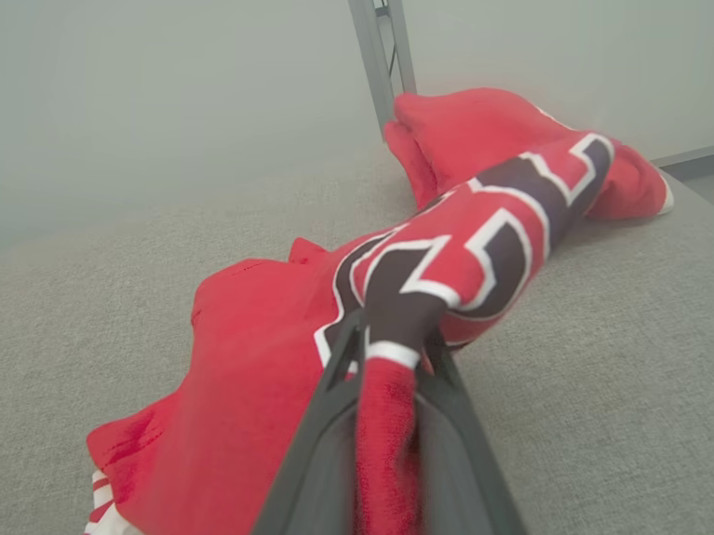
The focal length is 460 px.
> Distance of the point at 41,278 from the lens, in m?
Measured from the camera, the point at 41,278 is 0.411 metres away.
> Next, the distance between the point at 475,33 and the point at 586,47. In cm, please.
A string stretched from the point at 475,33 to the point at 586,47 would measure 17.0 centimetres.
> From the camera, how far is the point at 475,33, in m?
From the viewpoint of this photo, the point at 475,33 is 0.643 metres away.
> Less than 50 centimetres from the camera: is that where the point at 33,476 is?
Yes.
